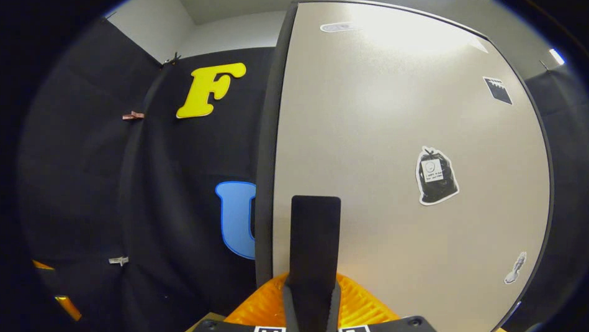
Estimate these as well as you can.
Query: The spot at x=363, y=215 vs the spot at x=184, y=221: is the first one nearer the camera? True or false?
Result: true
Query: Which is further into the scene, the spot at x=280, y=290 or the spot at x=221, y=168?
Result: the spot at x=221, y=168
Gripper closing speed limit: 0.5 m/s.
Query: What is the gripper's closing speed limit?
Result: The gripper's closing speed limit is 0.5 m/s.
Query: What distance is the point near x=314, y=235 from the camera at in millimeters?
Result: about 108 millimetres
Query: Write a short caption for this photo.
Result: A wide-angle view of a pale panel with stickers on it, beside dark fabric with colourful letters.
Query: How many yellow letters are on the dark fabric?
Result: One
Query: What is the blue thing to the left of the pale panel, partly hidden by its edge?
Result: A blue letter, partly hidden
Query: Is the spot at x=319, y=262 or the spot at x=209, y=67 the nearer one?
Result: the spot at x=319, y=262
